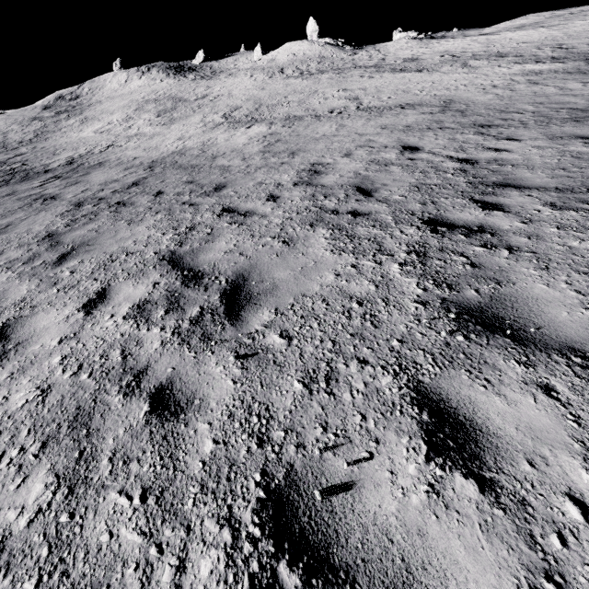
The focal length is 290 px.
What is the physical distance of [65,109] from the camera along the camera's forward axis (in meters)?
48.2

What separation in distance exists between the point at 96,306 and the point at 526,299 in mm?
4721

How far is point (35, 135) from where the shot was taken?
3512 centimetres

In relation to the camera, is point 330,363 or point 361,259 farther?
point 361,259

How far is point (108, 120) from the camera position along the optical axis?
36656 millimetres

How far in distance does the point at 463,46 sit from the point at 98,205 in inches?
1491

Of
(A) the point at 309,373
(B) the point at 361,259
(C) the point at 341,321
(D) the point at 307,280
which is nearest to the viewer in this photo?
(A) the point at 309,373

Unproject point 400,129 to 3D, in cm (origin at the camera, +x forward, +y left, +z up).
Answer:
(1141, -412, 640)

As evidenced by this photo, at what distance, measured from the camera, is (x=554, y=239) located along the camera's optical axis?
3.47 meters

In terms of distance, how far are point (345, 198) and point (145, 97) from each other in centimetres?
5514

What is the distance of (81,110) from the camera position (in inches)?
1796

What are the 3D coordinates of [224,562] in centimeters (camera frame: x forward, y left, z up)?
(143, 34, -130)

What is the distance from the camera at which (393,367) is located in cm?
225

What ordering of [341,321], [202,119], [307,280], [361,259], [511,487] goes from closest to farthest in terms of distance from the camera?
[511,487]
[341,321]
[307,280]
[361,259]
[202,119]

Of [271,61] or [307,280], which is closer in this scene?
[307,280]

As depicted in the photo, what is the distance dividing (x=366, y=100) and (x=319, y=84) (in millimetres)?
10807

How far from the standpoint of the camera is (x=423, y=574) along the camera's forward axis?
1295 millimetres

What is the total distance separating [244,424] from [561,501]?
1.75 meters

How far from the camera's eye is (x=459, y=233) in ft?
12.9

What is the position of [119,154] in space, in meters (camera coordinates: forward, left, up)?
(18.55, 11.04, 8.84)

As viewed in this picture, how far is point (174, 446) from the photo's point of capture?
1.96 metres

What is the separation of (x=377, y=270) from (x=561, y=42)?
3272 centimetres

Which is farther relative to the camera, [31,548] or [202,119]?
[202,119]
